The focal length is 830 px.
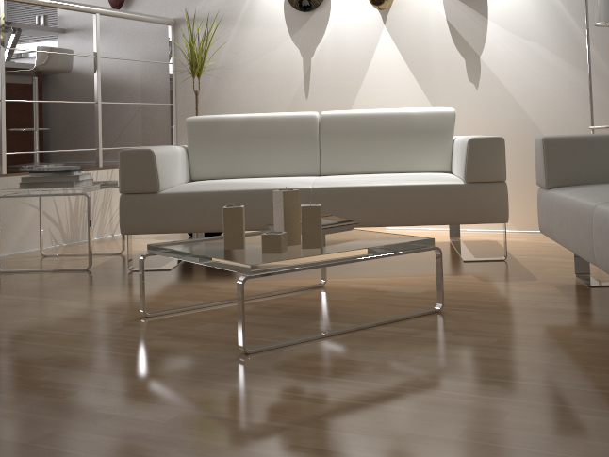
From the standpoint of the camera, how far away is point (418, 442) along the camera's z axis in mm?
1718

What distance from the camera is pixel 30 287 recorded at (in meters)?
3.70

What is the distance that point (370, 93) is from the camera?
206 inches

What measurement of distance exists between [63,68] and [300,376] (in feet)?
14.5

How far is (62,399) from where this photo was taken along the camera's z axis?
2.12 m

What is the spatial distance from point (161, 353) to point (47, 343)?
43cm

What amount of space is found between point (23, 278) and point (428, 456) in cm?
278

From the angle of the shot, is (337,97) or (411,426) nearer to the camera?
(411,426)

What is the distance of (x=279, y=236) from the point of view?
261 cm

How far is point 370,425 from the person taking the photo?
183 centimetres

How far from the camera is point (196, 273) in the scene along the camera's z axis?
3876mm

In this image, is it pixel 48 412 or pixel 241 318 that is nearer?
pixel 48 412

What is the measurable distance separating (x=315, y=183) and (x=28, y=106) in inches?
137

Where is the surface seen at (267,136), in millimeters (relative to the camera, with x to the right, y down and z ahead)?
(-199, -490, 4390)

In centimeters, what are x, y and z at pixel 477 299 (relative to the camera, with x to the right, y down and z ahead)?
(63, 25, 304)

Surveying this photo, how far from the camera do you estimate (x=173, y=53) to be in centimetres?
597

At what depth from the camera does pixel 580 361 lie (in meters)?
2.21

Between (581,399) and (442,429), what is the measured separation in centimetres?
36

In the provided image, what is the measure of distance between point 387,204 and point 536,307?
1.04m

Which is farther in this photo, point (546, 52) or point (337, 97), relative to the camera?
point (337, 97)

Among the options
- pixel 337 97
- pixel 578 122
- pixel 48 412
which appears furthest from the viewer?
pixel 337 97

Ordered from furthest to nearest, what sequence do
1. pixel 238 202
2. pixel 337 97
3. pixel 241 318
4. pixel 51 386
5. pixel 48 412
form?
1. pixel 337 97
2. pixel 238 202
3. pixel 241 318
4. pixel 51 386
5. pixel 48 412

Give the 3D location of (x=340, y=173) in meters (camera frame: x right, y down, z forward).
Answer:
(0.19, -0.29, 4.35)
